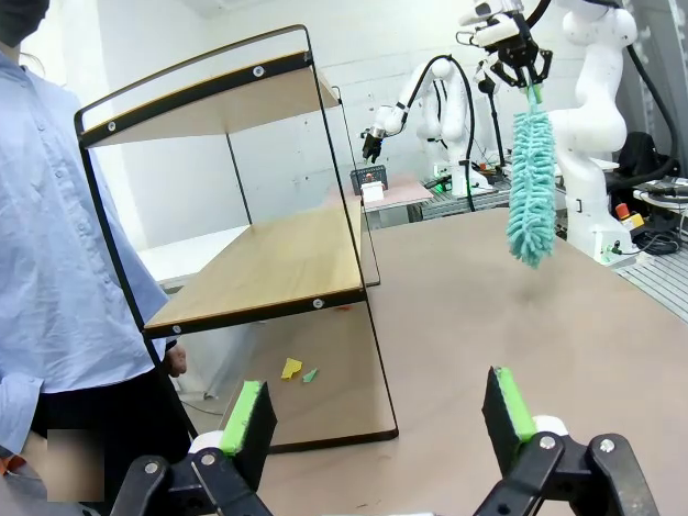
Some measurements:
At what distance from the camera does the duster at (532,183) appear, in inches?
approximately 20.9 in
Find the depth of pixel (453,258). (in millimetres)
approximately 773 mm
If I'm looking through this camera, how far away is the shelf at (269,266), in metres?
approximately 0.416 m
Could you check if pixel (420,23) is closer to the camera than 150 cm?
no
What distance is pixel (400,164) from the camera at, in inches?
approximately 133.7 in
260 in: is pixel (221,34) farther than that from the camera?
no
